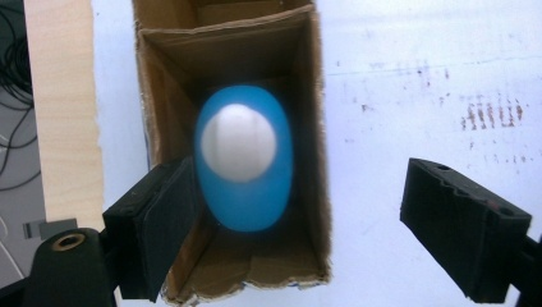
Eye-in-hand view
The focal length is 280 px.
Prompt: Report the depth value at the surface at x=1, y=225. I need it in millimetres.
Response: 1008 millimetres

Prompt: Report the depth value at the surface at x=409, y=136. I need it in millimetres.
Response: 318 millimetres

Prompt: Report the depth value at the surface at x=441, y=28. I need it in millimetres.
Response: 316 millimetres

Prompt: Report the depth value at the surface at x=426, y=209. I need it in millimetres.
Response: 85 millimetres

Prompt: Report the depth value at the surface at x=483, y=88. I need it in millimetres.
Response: 317 millimetres

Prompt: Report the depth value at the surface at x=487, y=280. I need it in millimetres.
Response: 66 millimetres

